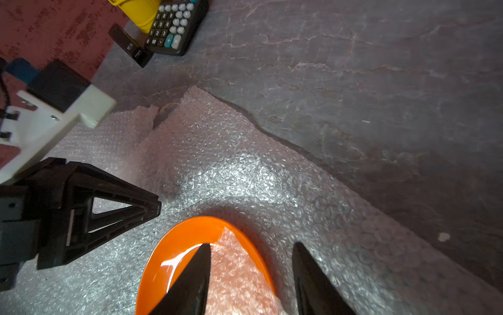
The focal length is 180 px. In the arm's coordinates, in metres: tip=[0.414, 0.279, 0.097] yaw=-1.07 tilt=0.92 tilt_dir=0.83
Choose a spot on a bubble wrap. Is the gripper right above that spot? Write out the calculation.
Bubble wrap: at (217, 169)
Going straight down, the gripper lands at: (282, 245)
Error right in the image ≈ -0.075 m
Error up in the image ≈ 0.076 m
Image right, in the arm's axes = (cos(yaw), sin(yaw)) = (cos(-1.07), sin(-1.07)) = (0.480, -0.877)
Image up, in the arm's axes = (-sin(yaw), cos(yaw)) = (0.877, 0.480)
Move = error right × image right + error up × image up = -0.075 × (0.480, -0.877) + 0.076 × (0.877, 0.480) = (0.031, 0.102) m
Goal = tip + move = (0.414, 0.279) + (0.031, 0.102) = (0.445, 0.381) m
Distance to move = √(0.031² + 0.102²) = 0.107 m
Lined up (within 0.02 m)? 0.107 ≥ 0.02, so no
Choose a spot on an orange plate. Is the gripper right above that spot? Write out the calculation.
Orange plate: at (200, 230)
Going straight down, the gripper lands at: (282, 245)
Error right in the image ≈ -0.084 m
Error up in the image ≈ 0.012 m
Image right, in the arm's axes = (cos(yaw), sin(yaw)) = (cos(-1.07), sin(-1.07)) = (0.480, -0.877)
Image up, in the arm's axes = (-sin(yaw), cos(yaw)) = (0.877, 0.480)
Move = error right × image right + error up × image up = -0.084 × (0.480, -0.877) + 0.012 × (0.877, 0.480) = (-0.030, 0.079) m
Goal = tip + move = (0.414, 0.279) + (-0.030, 0.079) = (0.384, 0.358) m
Distance to move = √((-0.030)² + 0.079²) = 0.085 m
Lined up (within 0.02 m)? 0.085 ≥ 0.02, so no
